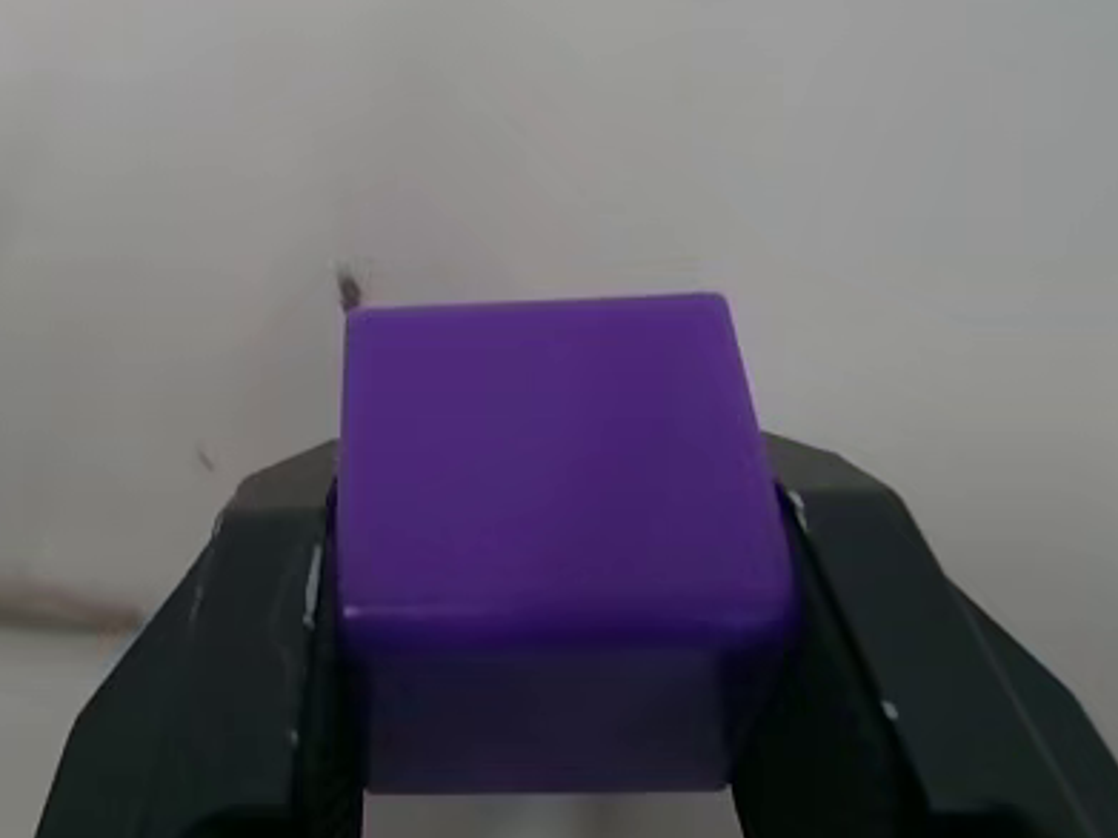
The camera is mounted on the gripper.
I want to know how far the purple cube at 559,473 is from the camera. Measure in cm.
The camera is 7.4 cm from the purple cube at 559,473.
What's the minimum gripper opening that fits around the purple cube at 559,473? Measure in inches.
About 1.1 in, judging by the image.
